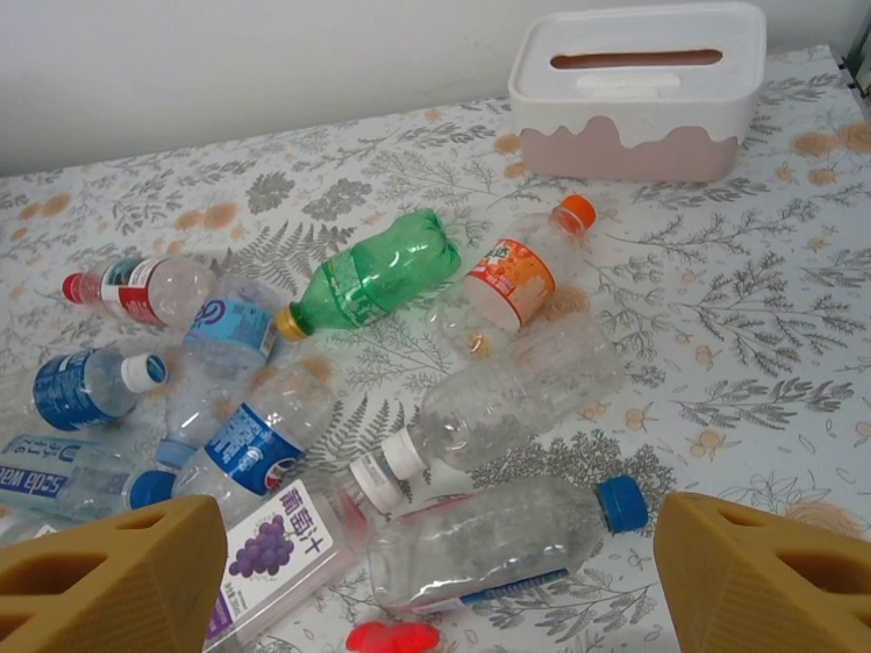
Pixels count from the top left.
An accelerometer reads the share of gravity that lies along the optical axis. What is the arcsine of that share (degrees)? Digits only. 56
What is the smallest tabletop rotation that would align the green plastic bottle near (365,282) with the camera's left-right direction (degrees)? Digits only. 24
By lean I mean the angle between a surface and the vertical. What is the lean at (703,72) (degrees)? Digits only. 84
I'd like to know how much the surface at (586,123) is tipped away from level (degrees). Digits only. 87
